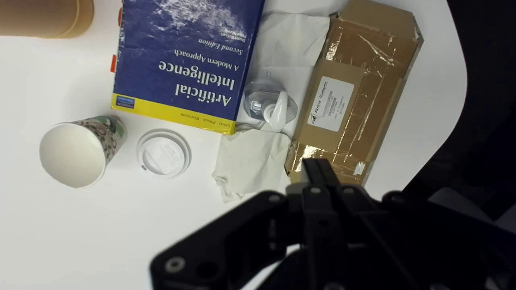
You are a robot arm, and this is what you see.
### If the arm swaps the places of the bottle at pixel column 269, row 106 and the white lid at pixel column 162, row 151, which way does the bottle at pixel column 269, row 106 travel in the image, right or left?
left

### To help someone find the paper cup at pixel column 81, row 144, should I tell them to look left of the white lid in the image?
yes

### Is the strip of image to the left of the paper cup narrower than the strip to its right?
yes

